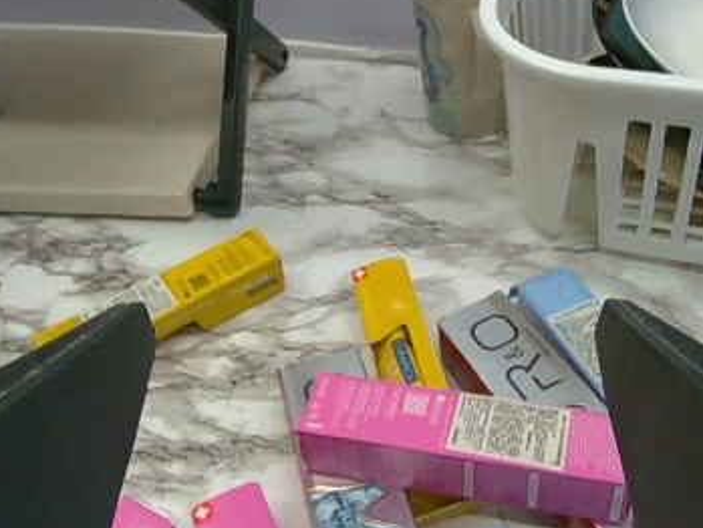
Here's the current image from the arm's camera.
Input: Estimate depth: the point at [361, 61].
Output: The camera is 777 mm from the point at [361, 61].
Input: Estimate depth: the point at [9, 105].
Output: The camera is 730 mm from the point at [9, 105].
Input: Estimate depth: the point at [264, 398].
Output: The camera is 495 mm from the point at [264, 398].
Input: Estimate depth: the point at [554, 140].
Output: The camera is 490 mm from the point at [554, 140].
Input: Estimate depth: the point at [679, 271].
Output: The camera is 530 mm from the point at [679, 271].
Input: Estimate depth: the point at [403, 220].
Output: The camera is 600 mm from the point at [403, 220].
